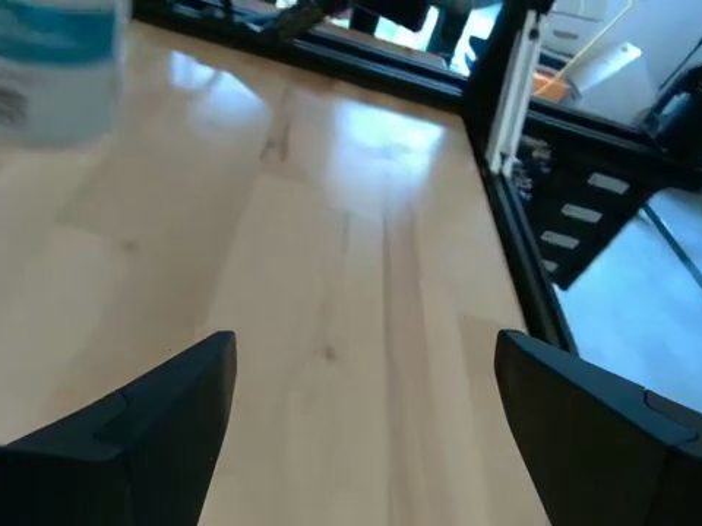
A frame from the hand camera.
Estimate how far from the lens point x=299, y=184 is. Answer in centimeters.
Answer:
Point x=299, y=184 sits about 33.7 centimetres away.
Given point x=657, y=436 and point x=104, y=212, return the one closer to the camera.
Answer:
The closer one is point x=657, y=436.
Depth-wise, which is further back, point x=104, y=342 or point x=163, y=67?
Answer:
Point x=163, y=67 lies farther out.
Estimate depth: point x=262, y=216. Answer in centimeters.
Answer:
It's about 29.9 centimetres away.
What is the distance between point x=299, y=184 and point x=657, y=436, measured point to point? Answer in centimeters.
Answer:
Just about 29.5 centimetres.
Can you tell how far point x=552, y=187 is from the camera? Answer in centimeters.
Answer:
55.8 centimetres.
